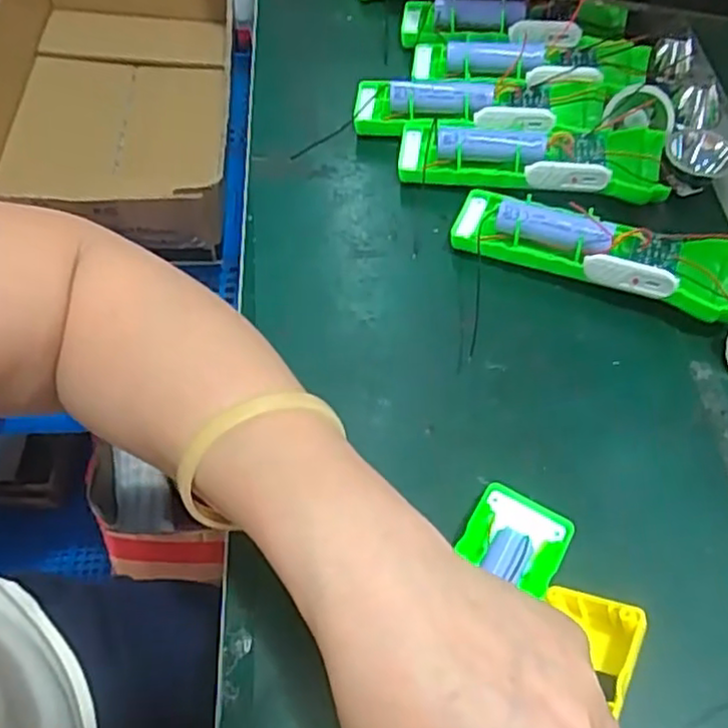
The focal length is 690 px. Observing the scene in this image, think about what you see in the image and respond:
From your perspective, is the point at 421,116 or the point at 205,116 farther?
the point at 205,116

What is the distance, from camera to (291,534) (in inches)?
8.07

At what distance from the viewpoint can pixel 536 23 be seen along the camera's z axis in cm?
50.1

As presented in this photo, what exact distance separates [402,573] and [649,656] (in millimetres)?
148

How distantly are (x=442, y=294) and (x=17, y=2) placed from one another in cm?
67.0

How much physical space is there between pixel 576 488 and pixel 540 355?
0.08 m

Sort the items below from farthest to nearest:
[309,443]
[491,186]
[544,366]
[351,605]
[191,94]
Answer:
[191,94] > [491,186] > [544,366] > [309,443] > [351,605]

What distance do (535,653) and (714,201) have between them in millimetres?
351

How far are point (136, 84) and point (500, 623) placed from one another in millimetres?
798

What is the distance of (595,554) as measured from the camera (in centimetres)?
30.2

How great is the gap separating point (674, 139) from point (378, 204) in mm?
192

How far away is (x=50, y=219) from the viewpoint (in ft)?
0.95

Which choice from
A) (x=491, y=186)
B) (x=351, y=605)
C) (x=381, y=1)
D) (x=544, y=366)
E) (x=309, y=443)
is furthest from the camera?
(x=381, y=1)

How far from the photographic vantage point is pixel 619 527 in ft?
1.01

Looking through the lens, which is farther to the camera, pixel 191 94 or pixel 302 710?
pixel 191 94

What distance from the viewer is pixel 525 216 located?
389 millimetres

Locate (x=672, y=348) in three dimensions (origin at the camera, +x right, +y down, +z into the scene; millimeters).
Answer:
(171, -8, 372)

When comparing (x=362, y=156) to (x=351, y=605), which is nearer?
(x=351, y=605)

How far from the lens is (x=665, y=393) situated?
353 millimetres

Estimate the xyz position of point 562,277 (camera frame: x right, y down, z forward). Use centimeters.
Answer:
(11.4, -4.9, 39.4)

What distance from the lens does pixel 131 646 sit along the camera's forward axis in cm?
39.9

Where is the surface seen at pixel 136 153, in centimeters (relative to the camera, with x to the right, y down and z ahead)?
(-26.1, -24.2, 86.6)

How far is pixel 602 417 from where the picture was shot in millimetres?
345
